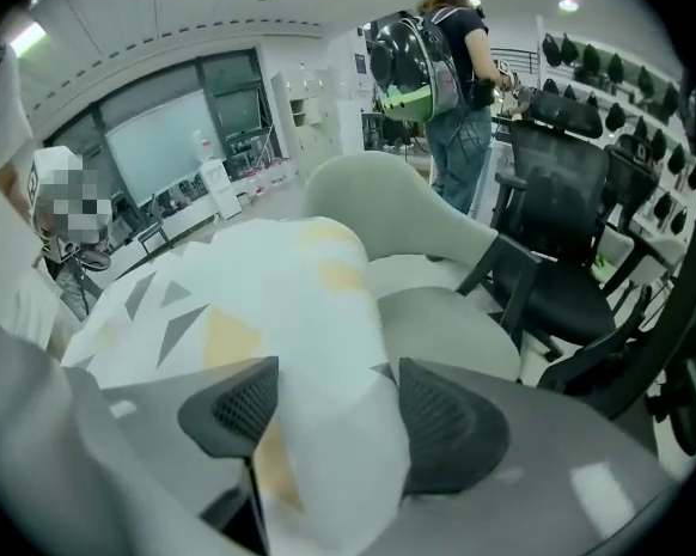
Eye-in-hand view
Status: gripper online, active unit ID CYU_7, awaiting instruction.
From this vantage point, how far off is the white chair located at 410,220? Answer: Roughly 0.42 m
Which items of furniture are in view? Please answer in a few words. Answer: Chairs and a pale cabinet.
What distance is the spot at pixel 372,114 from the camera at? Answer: Roughly 2.73 m
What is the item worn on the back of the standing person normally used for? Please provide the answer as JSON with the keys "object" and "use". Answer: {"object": "backpack", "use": "carrying belongings or equipment on the back"}
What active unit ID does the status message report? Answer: The active unit ID reported is CYU_7.
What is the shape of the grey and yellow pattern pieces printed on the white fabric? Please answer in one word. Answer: Triangular
